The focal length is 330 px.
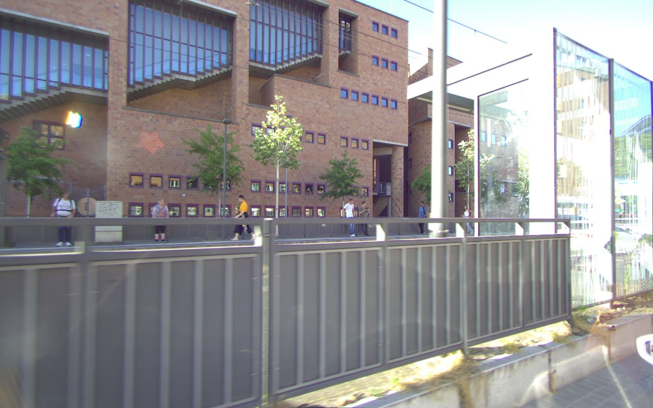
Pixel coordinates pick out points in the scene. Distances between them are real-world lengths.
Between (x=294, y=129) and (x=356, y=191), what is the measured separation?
47.9 feet

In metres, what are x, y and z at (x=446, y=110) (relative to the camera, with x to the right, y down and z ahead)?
(0.85, -0.67, 2.41)

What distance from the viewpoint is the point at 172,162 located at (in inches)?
951

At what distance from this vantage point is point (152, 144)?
23.5m

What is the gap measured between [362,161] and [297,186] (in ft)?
22.4

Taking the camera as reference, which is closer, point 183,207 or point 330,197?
point 183,207

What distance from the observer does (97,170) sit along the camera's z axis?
24.9 metres

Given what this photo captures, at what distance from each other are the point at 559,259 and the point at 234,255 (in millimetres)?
8071

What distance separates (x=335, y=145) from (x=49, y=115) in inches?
850

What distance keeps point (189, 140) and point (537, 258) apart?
2264 cm

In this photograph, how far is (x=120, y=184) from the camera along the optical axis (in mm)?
22540

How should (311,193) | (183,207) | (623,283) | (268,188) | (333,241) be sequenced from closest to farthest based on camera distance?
(623,283) < (333,241) < (183,207) < (268,188) < (311,193)

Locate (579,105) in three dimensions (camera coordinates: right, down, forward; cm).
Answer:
(256, -99, 342)

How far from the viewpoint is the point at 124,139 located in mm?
22699

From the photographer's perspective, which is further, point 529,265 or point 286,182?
point 286,182

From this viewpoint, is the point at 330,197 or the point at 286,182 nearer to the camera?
the point at 286,182

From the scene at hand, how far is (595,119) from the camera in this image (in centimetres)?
376

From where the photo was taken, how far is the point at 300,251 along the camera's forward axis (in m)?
10.7

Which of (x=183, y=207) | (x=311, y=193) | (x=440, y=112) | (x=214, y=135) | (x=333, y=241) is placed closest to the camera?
(x=440, y=112)

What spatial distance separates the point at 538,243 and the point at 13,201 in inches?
1089

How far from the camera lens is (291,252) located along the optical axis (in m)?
10.2

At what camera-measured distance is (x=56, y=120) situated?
23.8 m

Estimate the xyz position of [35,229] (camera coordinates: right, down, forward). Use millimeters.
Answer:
(-9318, 706, 10639)
